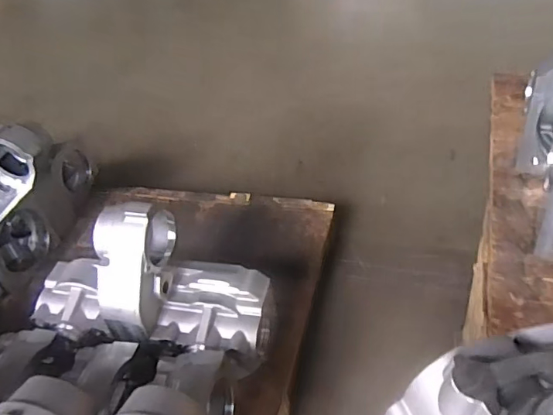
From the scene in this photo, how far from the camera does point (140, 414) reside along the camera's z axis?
1.897ft

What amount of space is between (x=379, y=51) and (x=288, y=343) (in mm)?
1547

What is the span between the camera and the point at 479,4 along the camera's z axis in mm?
2454

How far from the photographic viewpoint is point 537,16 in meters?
2.18

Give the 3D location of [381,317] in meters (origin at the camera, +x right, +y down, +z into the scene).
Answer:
(0.249, 0.261, 1.154)

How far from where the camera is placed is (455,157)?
5.130ft

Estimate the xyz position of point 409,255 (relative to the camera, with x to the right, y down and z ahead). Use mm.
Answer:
(338, 123, 1236)

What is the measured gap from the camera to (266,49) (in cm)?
229.6

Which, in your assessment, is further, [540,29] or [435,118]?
[540,29]

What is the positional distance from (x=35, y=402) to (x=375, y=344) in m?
0.73

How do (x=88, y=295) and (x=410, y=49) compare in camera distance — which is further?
(x=410, y=49)

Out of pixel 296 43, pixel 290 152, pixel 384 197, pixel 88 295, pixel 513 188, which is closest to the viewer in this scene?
pixel 513 188

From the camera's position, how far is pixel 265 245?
3.847ft

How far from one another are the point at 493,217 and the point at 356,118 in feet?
3.68

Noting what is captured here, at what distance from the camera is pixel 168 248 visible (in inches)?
36.66

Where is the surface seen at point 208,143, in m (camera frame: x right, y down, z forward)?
(-0.242, -0.227, 1.757)

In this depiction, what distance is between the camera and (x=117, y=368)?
2.665ft

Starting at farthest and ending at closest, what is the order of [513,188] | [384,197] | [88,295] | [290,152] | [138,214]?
[290,152] → [384,197] → [88,295] → [138,214] → [513,188]

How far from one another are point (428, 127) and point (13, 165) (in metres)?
1.26

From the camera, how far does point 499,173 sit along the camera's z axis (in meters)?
0.73

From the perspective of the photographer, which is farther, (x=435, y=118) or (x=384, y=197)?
(x=435, y=118)

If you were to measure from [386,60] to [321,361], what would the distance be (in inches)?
54.29

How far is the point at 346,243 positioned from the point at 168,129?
86.2cm
